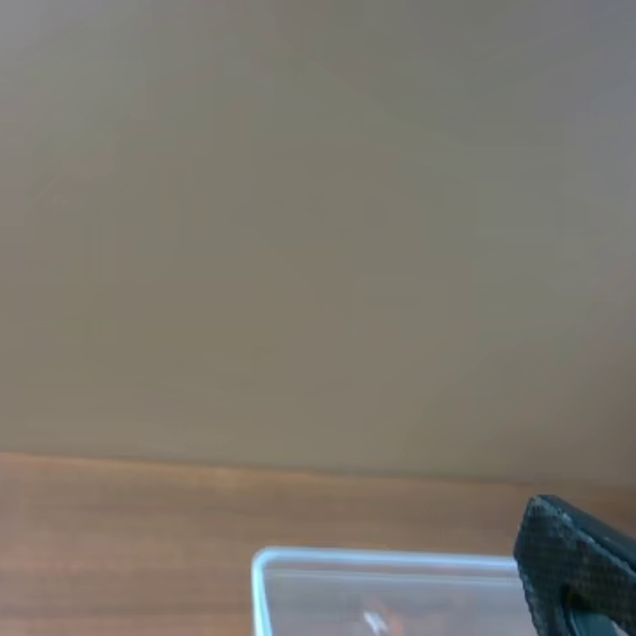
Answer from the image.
Up or down, and how much, to bring the fingers in line with the container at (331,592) in the wrist camera picture?
1. down: 27.3 centimetres
2. up: 27.3 centimetres
1. down: 27.3 centimetres
Need the left-right offset of the container wrt the fingertips.
1. left: 5.5 centimetres
2. right: 5.5 centimetres
2. right: 5.5 centimetres
By how much should the gripper move forward to bring its tips level with the container?
1. 66.2 centimetres
2. 30.1 centimetres
3. 44.6 centimetres
4. 20.3 centimetres
4. 20.3 centimetres
